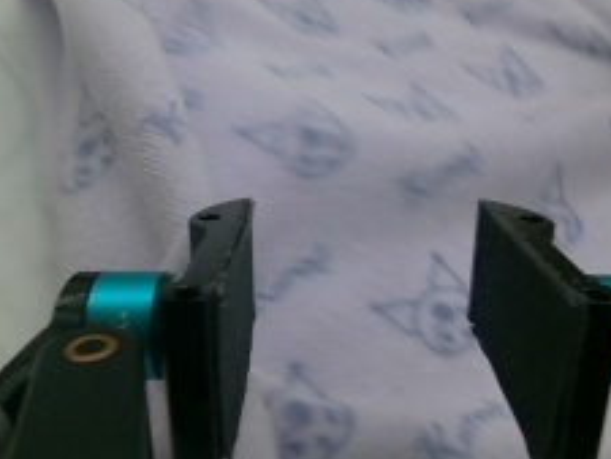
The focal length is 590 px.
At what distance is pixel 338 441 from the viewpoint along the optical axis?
13.3 centimetres

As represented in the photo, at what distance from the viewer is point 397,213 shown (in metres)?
0.177

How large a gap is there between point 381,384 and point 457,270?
0.044 m

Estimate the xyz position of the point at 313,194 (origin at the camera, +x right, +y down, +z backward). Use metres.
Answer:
(0.002, -0.010, -0.173)

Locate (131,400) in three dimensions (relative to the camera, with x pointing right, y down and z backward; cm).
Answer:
(-1.8, 1.8, -6.1)

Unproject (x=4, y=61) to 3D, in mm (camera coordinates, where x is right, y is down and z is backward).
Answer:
(-96, -54, -186)

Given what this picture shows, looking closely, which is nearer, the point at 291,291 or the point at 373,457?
the point at 373,457

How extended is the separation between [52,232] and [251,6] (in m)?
0.115

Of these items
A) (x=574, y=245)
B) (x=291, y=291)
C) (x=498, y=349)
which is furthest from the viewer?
(x=574, y=245)

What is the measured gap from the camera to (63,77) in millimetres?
170

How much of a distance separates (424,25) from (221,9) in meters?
0.085

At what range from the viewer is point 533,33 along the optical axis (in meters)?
0.252

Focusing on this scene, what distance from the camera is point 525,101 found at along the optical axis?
222mm

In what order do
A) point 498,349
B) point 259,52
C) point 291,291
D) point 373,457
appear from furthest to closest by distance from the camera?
point 259,52, point 291,291, point 373,457, point 498,349

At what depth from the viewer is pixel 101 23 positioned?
0.152 m

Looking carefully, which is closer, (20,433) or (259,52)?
(20,433)

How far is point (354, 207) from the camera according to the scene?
0.572ft

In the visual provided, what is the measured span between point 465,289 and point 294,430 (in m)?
0.064

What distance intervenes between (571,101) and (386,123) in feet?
0.281

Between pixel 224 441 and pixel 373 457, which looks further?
pixel 373 457

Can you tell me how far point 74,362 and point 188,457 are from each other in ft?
0.065

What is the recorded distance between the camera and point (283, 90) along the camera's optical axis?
0.189m

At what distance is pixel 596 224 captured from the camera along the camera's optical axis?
0.622 feet
